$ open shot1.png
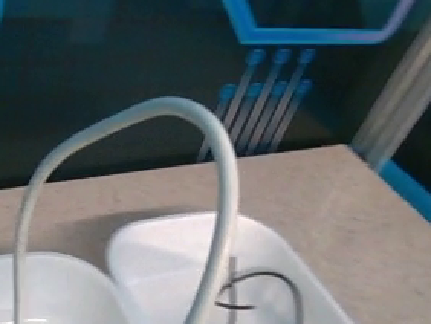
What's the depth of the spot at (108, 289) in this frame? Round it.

0.39 m

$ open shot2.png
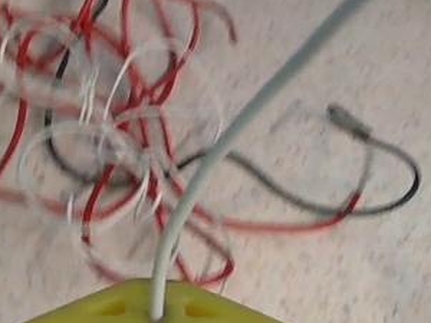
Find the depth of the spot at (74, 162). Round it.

0.26 m

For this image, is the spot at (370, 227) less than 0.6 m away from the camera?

Yes

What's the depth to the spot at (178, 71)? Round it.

0.30 m

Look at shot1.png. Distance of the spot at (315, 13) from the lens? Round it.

0.64 m

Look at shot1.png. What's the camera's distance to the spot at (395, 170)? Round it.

0.84 m

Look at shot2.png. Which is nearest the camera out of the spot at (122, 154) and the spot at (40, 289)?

The spot at (40, 289)

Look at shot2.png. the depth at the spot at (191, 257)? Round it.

0.26 m

